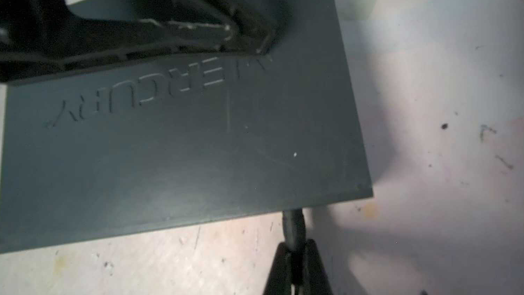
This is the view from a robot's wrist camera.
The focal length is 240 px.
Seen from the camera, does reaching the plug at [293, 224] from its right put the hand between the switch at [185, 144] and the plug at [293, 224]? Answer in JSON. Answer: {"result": "no"}
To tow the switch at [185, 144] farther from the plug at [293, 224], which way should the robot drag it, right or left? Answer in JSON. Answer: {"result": "left"}
